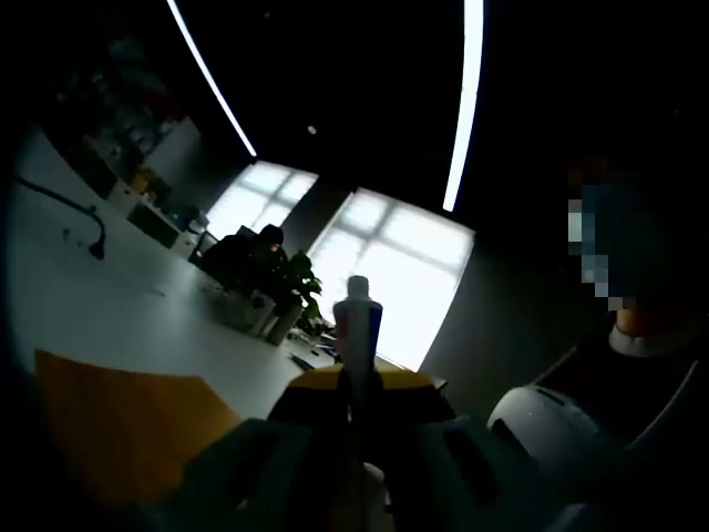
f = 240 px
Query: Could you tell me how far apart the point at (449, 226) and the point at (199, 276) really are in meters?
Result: 2.80
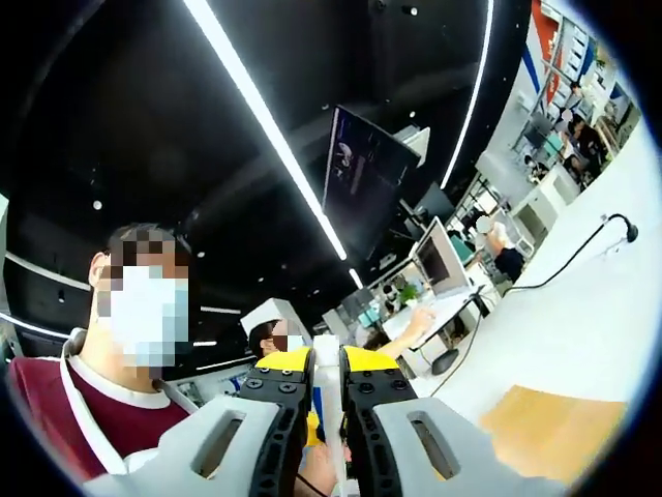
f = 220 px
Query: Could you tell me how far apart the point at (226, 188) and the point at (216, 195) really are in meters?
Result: 0.14
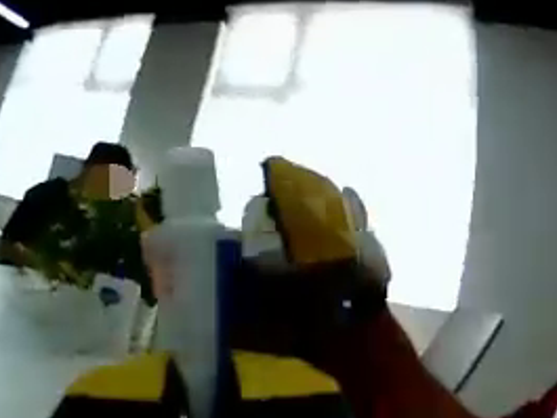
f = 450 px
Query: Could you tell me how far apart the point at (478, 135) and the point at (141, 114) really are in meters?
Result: 2.39
